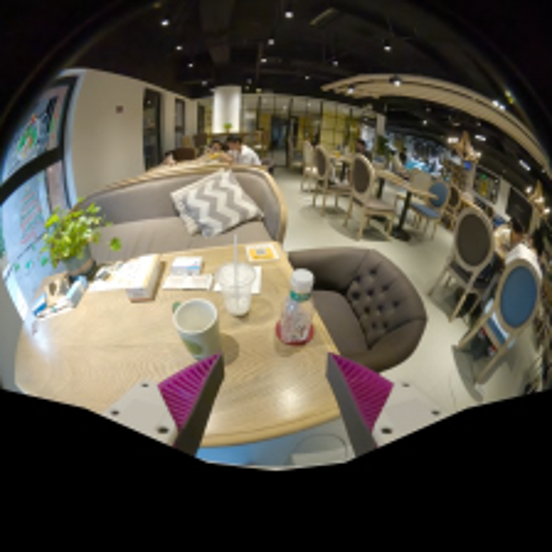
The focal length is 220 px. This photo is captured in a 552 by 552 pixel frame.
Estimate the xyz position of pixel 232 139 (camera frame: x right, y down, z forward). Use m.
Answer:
(-0.571, -1.785, 2.378)

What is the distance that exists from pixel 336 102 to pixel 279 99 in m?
1.641

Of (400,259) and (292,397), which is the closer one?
(292,397)

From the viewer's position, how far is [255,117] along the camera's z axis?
4834 mm

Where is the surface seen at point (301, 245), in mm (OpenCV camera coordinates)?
(273, -322, 2286)

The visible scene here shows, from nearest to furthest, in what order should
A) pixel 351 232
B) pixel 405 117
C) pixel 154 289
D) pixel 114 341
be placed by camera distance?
pixel 114 341 < pixel 154 289 < pixel 351 232 < pixel 405 117

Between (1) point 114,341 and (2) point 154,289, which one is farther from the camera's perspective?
(2) point 154,289

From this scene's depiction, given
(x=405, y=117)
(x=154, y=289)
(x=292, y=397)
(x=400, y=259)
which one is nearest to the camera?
(x=292, y=397)

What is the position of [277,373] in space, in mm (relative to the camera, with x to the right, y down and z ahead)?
(2, 193, 393)

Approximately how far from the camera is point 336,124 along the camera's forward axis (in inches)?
204.14

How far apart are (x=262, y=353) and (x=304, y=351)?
89 millimetres

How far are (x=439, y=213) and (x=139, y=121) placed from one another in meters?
4.910

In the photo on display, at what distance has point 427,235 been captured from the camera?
2.887 metres

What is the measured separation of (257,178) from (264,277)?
3.363 ft

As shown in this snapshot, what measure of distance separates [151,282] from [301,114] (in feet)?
21.684

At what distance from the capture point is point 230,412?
1.052 ft

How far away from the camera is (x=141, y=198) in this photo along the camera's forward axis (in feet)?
4.240

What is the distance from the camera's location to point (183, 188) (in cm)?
132.9

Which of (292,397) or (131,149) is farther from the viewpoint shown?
(131,149)

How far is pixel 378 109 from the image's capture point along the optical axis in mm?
4310

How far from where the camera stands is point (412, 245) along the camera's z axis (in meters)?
2.511

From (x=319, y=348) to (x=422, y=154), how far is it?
810.0 cm

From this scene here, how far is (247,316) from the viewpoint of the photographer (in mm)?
509
